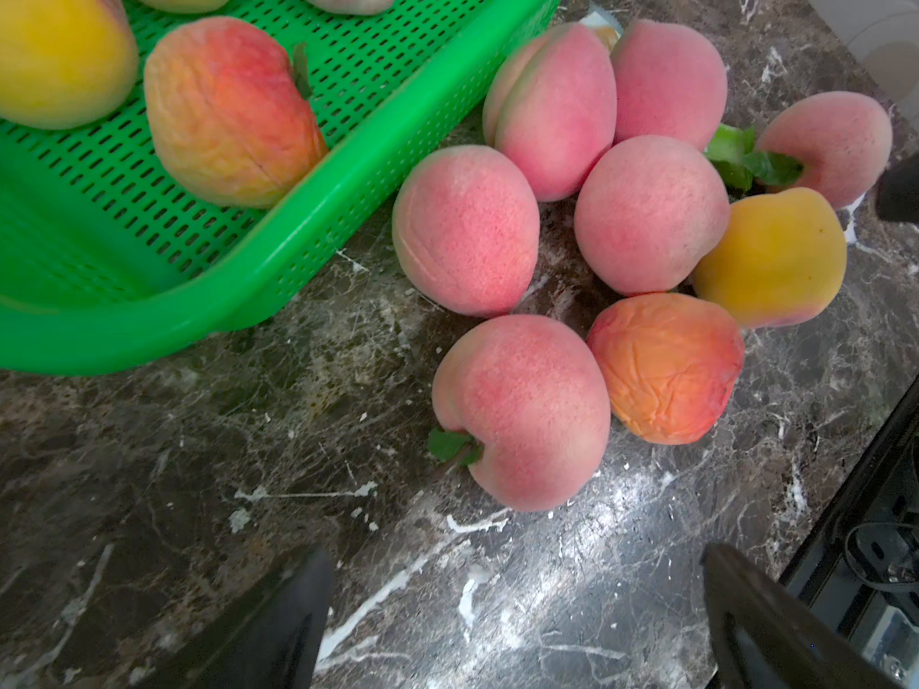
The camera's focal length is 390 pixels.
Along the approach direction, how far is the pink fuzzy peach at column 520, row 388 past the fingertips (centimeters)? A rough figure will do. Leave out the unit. 6
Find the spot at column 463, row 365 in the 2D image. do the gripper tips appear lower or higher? lower
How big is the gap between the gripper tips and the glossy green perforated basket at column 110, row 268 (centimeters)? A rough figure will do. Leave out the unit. 22
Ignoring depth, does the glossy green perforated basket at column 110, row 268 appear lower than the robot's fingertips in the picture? no
